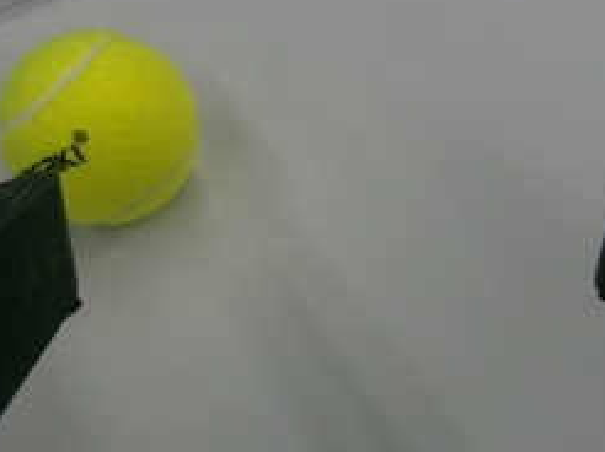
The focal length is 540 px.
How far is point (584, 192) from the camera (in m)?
0.219
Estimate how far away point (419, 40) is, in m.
0.267
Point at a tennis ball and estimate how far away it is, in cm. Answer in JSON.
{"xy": [97, 106], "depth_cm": 15.9}
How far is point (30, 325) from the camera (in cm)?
7.5
